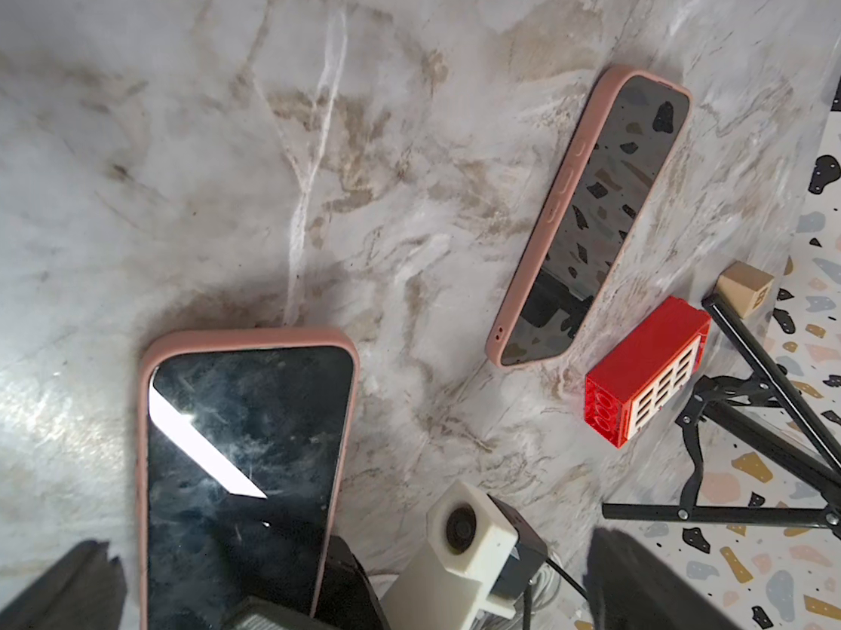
Operator: Work out how far the gripper fingertips are from the pink case seen at (250, 339). I need it in centimetres. Digits only.
Robot: 8.3
Operator: Looking at the image, does the white grid seen at (667, 383) sit to the right of the end effector? Write 1 for yes and 0 for no.
Robot: 1
Operator: Project the fingertip-to-white grid seen at (667, 383) vector onto the approach axis: how long is it (centimetres)? Digits only.
Robot: 24.2
